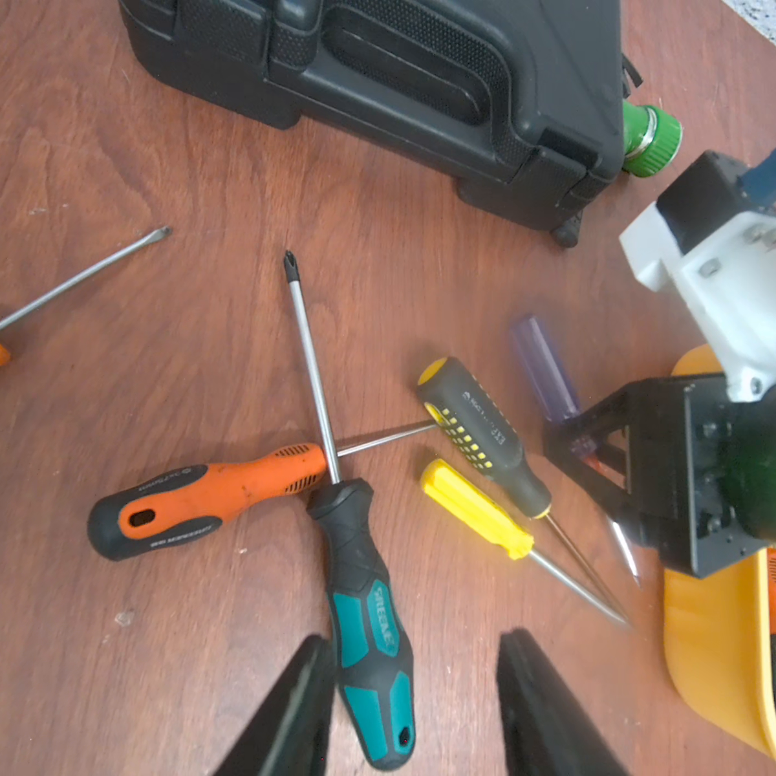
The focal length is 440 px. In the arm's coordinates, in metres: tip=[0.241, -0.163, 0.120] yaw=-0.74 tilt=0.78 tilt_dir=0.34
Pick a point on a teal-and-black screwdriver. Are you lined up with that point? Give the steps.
Teal-and-black screwdriver: at (369, 625)
Spot straight below the gripper: (324, 575)
Offset right in the picture ≈ 0.016 m
Offset up in the picture ≈ -0.016 m
Picture right, in the arm's axes = (cos(yaw), sin(yaw)) = (cos(-0.74), sin(-0.74)) = (0.738, -0.674)
Picture up, in the arm's axes = (-sin(yaw), cos(yaw)) = (0.674, 0.738)
Move = offset right * picture right + offset up * picture up = 0.016 * (0.738, -0.674) + (-0.016) * (0.674, 0.738) = (0.001, -0.023) m
Target = tip + move = (0.241, -0.163) + (0.001, -0.023) = (0.242, -0.186) m
Distance to move = sqrt(0.001^2 + (-0.023)^2) = 0.023 m
Lined up (within 0.02 m)? 0.023 >= 0.02, so no
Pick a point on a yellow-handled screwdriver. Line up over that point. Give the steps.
Yellow-handled screwdriver: at (474, 506)
Spot straight below the gripper: (324, 575)
Offset right in the picture ≈ 0.073 m
Offset up in the picture ≈ 0.025 m
Picture right, in the arm's axes = (cos(yaw), sin(yaw)) = (cos(-0.74), sin(-0.74)) = (0.738, -0.674)
Picture up, in the arm's axes = (-sin(yaw), cos(yaw)) = (0.674, 0.738)
Move = offset right * picture right + offset up * picture up = 0.073 * (0.738, -0.674) + 0.025 * (0.674, 0.738) = (0.071, -0.031) m
Target = tip + move = (0.241, -0.163) + (0.071, -0.031) = (0.312, -0.194) m
Distance to move = sqrt(0.071^2 + (-0.031)^2) = 0.077 m
Lined up to begin with (within 0.02 m)? 0.077 >= 0.02, so no
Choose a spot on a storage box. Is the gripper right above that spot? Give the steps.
Storage box: at (709, 645)
Spot straight below the gripper: (324, 575)
Offset right in the picture ≈ 0.208 m
Offset up in the picture ≈ -0.047 m
Picture right, in the arm's axes = (cos(yaw), sin(yaw)) = (cos(-0.74), sin(-0.74)) = (0.738, -0.674)
Picture up, in the arm's axes = (-sin(yaw), cos(yaw)) = (0.674, 0.738)
Move = offset right * picture right + offset up * picture up = 0.208 * (0.738, -0.674) + (-0.047) * (0.674, 0.738) = (0.122, -0.175) m
Target = tip + move = (0.241, -0.163) + (0.122, -0.175) = (0.363, -0.338) m
Distance to move = sqrt(0.122^2 + (-0.175)^2) = 0.213 m
Lined up (within 0.02 m)? 0.213 >= 0.02, so no
